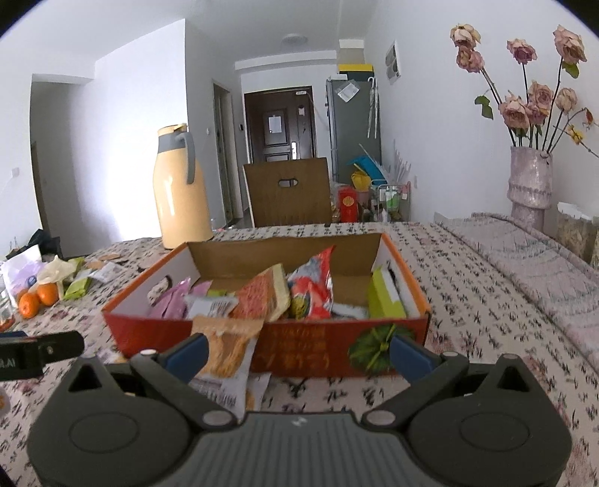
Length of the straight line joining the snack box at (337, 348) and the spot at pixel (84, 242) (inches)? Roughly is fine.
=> 162 in
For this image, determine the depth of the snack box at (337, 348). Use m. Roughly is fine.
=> 0.22 m
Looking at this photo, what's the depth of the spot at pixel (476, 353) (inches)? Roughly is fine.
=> 10 in
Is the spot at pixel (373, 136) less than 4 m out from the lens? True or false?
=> True
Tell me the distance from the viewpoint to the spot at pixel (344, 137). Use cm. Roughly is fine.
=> 280 cm
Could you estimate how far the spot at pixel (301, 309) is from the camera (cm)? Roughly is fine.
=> 26 cm
